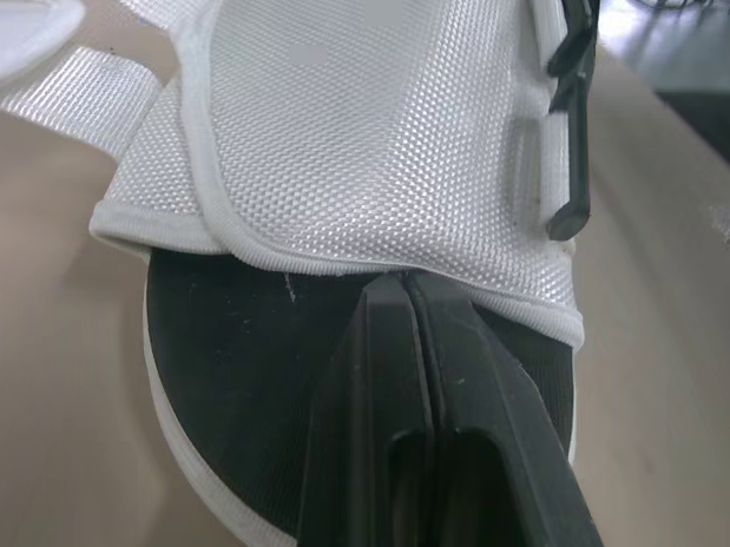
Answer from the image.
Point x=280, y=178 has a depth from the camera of 10.0 cm.
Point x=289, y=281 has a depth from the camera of 9.8 cm.
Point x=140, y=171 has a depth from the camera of 10.8 cm.
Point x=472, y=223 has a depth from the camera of 9.9 cm.
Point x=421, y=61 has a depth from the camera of 11.3 cm.
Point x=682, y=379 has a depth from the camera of 10.4 cm.
